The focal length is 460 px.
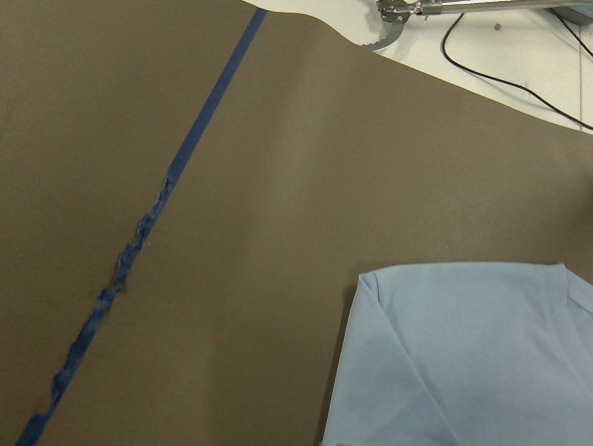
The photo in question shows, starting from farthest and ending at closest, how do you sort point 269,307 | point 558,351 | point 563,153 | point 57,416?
point 563,153 > point 558,351 > point 269,307 > point 57,416

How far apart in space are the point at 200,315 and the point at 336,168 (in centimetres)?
15.5

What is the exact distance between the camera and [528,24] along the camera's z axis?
0.68 metres

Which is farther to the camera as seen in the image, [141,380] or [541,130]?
[541,130]

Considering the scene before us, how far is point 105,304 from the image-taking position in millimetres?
286

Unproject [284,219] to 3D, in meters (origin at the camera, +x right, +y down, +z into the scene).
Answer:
(-0.009, -0.003, 0.337)

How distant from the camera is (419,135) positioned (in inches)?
15.67

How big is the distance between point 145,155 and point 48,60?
11.2 cm

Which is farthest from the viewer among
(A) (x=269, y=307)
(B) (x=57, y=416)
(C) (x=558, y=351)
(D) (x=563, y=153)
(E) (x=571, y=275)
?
(D) (x=563, y=153)

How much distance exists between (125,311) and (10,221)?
9.6cm

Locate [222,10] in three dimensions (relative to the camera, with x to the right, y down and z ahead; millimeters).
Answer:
(-66, -190, 417)

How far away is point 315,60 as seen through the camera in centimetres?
41.2

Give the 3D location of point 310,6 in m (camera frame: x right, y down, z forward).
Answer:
(0.018, -0.280, 0.601)

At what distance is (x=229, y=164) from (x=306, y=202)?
0.06 m

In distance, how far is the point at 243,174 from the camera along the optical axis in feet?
1.14

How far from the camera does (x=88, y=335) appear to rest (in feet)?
0.91

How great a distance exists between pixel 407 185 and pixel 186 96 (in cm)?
18.9

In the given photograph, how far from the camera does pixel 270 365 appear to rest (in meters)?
0.29

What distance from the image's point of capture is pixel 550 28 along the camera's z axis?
682 millimetres

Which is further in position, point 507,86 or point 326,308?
point 507,86

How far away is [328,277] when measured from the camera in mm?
323

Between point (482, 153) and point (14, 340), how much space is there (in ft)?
1.23
